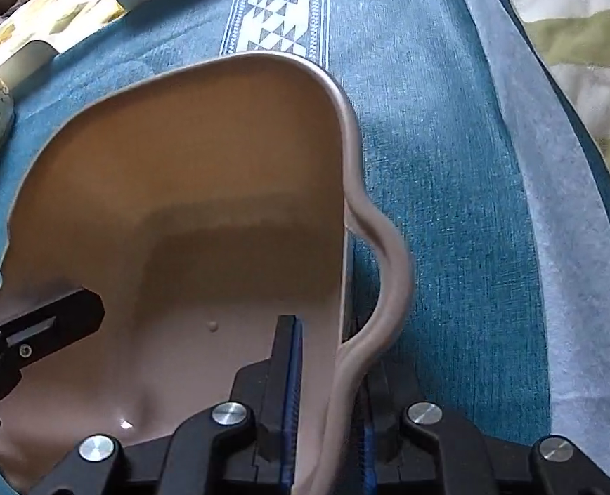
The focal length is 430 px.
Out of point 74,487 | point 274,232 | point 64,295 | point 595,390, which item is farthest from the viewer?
point 274,232

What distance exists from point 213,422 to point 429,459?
0.128ft

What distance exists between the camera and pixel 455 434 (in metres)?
0.07

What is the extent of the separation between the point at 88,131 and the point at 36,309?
0.238 ft

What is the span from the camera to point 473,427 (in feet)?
0.23

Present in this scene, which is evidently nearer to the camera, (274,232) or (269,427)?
(269,427)

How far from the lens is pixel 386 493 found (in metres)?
0.06

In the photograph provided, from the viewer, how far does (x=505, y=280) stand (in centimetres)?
12.8

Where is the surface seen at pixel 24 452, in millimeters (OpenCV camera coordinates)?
(-93, 69, 109)

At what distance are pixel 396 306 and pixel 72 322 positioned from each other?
0.351ft

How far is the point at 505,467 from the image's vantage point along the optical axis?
0.211ft

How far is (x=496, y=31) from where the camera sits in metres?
0.13

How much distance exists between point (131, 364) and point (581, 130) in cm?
17.6

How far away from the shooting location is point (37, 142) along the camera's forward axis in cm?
30.9

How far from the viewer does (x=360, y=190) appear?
0.09m

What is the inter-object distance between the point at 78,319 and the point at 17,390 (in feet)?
0.13

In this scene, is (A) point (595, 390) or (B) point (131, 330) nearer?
(A) point (595, 390)

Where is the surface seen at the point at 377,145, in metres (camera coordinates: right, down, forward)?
(0.029, -0.040, 0.166)

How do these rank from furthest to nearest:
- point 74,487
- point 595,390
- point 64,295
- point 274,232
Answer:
1. point 274,232
2. point 64,295
3. point 595,390
4. point 74,487

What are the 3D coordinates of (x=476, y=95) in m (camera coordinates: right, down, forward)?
(0.068, -0.059, 0.153)

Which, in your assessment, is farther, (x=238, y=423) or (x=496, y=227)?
(x=496, y=227)

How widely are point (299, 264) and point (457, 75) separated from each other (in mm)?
101

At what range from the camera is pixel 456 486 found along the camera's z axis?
57mm
